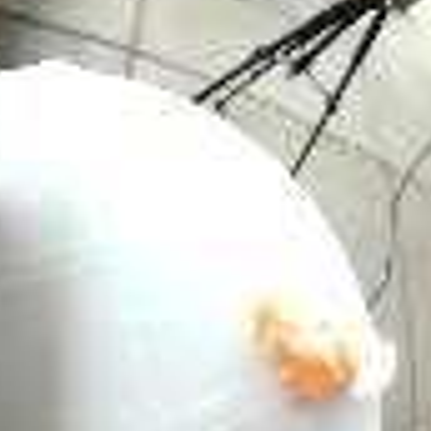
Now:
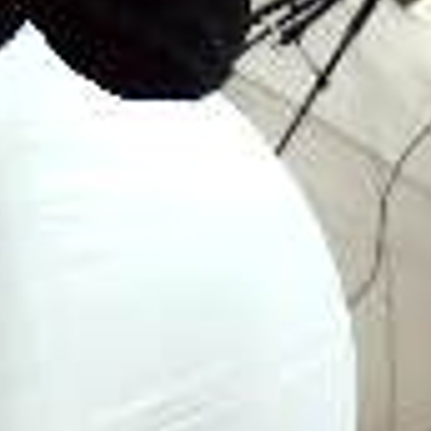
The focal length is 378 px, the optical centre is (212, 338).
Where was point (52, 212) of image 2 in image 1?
[126, 252]
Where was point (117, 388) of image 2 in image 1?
[187, 392]
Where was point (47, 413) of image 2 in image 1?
[134, 415]
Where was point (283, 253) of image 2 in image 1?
[311, 272]
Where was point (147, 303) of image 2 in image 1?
[206, 322]
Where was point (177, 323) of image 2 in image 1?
[231, 337]
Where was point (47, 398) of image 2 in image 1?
[133, 403]
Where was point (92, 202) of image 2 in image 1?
[157, 242]
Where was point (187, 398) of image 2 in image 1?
[242, 398]
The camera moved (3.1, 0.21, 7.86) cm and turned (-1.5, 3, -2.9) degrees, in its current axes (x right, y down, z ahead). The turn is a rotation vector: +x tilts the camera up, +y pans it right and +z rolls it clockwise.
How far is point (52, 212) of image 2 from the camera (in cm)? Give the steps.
Match in image 1: (126, 252)
Lens distortion: too large to triangulate
Depth by eye ≈ 29.9 cm
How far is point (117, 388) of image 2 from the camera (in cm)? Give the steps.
Match in image 1: (187, 392)
Lens distortion: small
With the camera's turn undone = (187, 392) rotated by (1.5, -3, 2.9) degrees = (165, 380)
Shift in x = 165 - 117 = 48 px
Pixels from centre = 165 - 212 = -47 px
Depth = (focal length × move right - pixels from centre × move ahead) / shift = (378 × 3.1 - (-47) × 7.86) / 48 = (1171.8 - (-369.42)) / 48 = 1541.22 / 48 = 32.1 cm
